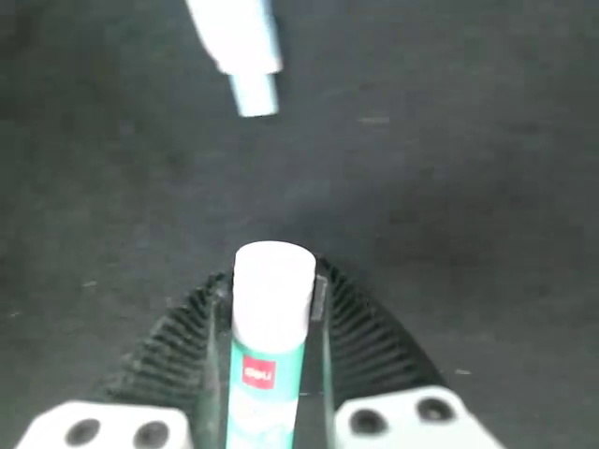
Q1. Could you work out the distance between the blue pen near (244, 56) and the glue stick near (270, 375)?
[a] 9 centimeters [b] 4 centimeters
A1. [a]

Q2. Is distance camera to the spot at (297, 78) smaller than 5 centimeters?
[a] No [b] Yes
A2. [a]

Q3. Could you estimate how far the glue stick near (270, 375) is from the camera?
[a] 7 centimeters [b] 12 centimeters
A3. [b]

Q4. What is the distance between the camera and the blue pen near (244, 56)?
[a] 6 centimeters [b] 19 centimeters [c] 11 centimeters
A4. [c]

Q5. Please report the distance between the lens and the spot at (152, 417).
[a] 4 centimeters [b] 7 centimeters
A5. [b]

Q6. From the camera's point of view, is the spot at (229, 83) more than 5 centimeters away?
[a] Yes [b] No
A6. [a]

